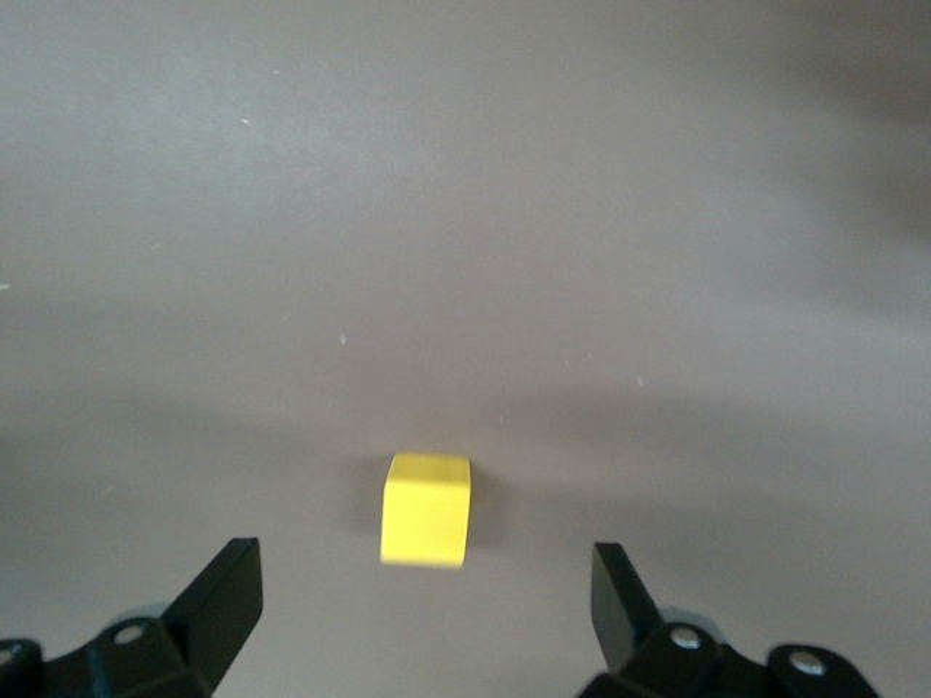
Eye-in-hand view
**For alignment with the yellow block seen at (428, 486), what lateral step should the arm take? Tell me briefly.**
1.1cm to the left or so.

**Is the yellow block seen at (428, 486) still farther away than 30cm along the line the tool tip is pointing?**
nope

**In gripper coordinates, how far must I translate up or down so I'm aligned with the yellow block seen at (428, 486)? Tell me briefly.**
It's 3.5cm down in the gripper's frame.

